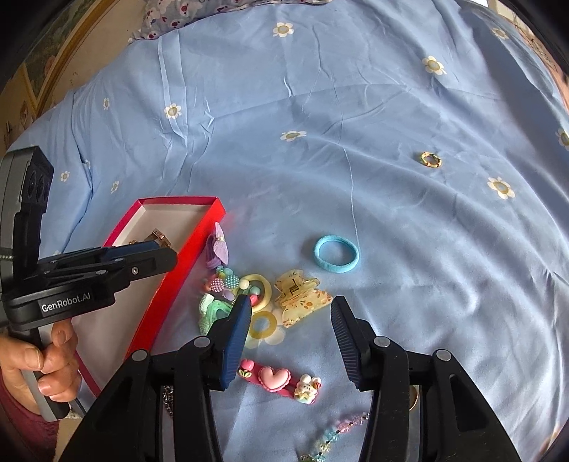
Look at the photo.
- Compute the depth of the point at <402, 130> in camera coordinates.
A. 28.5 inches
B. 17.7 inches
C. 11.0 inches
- C. 11.0 inches
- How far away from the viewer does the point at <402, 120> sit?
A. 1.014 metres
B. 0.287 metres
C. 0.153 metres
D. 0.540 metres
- B. 0.287 metres
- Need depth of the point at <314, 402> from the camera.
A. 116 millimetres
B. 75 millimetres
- A. 116 millimetres
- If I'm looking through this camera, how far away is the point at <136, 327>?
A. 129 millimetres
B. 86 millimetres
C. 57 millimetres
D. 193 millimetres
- D. 193 millimetres
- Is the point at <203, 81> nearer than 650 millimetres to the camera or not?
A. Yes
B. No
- A. Yes
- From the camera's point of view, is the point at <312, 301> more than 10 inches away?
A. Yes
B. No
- B. No
